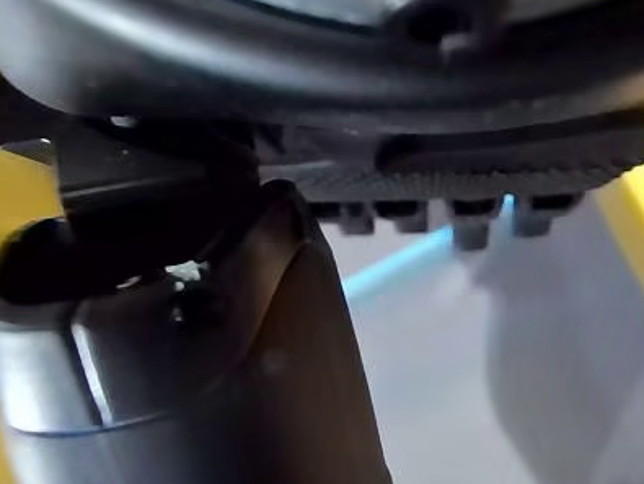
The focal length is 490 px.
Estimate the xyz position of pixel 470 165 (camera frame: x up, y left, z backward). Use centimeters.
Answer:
(1.2, -2.3, -7.6)

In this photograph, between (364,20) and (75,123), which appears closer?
(364,20)

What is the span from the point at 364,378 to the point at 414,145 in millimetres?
41

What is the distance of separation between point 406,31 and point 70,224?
0.050m

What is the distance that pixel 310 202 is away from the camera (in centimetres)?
10.0

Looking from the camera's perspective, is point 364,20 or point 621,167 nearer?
point 364,20

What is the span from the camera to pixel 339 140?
2.86 inches

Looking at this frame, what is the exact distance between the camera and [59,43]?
59 mm

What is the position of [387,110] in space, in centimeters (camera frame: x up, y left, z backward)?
(1.5, -0.7, -5.5)

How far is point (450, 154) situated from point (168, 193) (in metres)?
0.040

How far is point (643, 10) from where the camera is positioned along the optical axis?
0.154 ft

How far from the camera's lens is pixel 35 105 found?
0.074m

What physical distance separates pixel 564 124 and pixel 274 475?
5.8cm

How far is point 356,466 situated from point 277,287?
3.3 centimetres

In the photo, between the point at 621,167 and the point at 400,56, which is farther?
the point at 621,167

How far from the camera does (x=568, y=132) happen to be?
6.5 centimetres

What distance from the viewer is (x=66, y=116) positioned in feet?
0.239

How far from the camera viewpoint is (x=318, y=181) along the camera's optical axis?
8.9 cm

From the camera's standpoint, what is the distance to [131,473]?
55 millimetres

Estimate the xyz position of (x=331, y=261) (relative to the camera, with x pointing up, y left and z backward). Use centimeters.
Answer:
(-0.3, -0.2, -8.2)

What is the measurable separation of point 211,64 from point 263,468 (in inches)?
1.80
